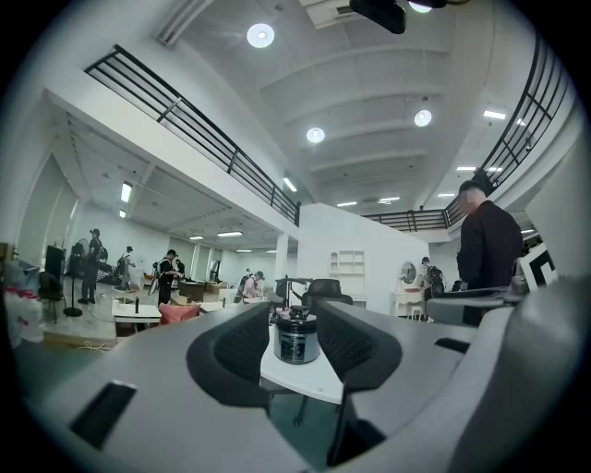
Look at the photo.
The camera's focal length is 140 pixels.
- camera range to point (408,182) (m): 5.81
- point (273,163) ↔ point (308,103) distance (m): 2.57
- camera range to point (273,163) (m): 4.92
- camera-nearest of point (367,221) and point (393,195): point (367,221)
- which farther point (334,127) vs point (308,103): point (334,127)
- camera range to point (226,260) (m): 7.30
